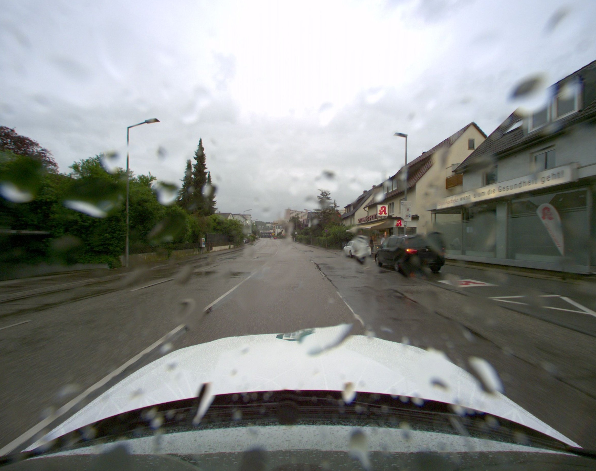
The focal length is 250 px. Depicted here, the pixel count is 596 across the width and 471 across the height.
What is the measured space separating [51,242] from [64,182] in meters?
4.70

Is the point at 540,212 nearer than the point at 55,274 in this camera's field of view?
Yes

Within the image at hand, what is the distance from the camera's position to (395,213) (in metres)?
27.0

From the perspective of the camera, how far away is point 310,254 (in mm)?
25735

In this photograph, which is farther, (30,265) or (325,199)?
(325,199)

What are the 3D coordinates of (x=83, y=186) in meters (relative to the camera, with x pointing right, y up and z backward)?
(-13.82, 3.10, -15.73)

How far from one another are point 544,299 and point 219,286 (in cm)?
872

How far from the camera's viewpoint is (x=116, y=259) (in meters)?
14.3

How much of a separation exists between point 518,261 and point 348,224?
123 feet

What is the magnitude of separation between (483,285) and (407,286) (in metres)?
2.17

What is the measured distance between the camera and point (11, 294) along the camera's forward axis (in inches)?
286

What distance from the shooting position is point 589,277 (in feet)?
25.6

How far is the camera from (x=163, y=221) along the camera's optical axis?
20.1 metres

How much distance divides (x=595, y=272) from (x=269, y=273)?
11.3 m

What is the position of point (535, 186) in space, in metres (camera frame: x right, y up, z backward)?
(8.53, 1.73, -9.14)

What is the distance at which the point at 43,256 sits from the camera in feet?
44.1

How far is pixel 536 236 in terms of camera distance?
31.9ft

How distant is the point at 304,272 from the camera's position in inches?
472

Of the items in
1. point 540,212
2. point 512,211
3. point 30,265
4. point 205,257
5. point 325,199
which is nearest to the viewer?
point 540,212

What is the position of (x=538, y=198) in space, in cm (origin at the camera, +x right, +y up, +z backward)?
(1089, 165, -1152)

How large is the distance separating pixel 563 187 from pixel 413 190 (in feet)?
47.8

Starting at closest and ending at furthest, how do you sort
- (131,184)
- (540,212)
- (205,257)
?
(540,212), (131,184), (205,257)

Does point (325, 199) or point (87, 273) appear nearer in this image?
point (87, 273)
